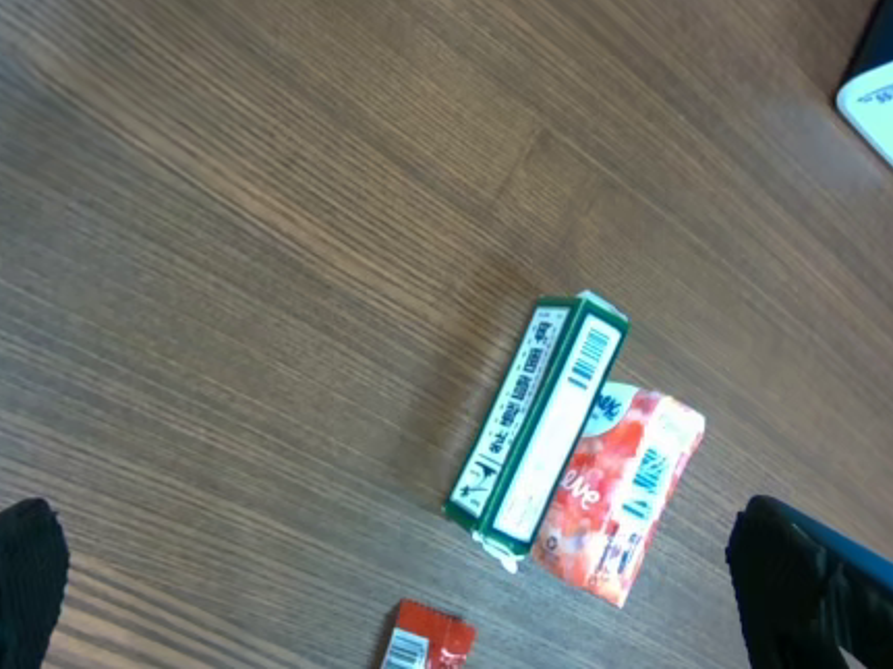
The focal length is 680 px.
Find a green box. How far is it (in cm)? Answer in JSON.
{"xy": [498, 500], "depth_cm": 23.6}
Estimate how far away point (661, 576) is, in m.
0.306
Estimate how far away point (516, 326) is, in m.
0.274
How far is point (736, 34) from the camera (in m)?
0.317
